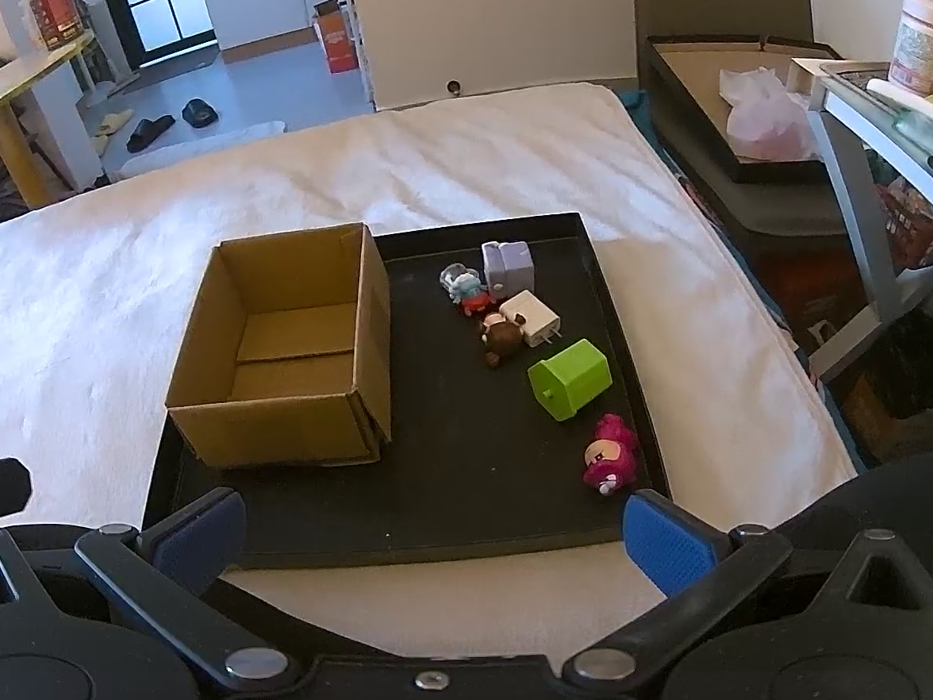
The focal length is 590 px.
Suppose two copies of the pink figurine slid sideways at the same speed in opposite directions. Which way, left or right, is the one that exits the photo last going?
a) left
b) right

a

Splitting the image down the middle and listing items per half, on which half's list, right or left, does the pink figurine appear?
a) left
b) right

b

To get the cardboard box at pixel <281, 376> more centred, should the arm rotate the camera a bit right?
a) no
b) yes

a

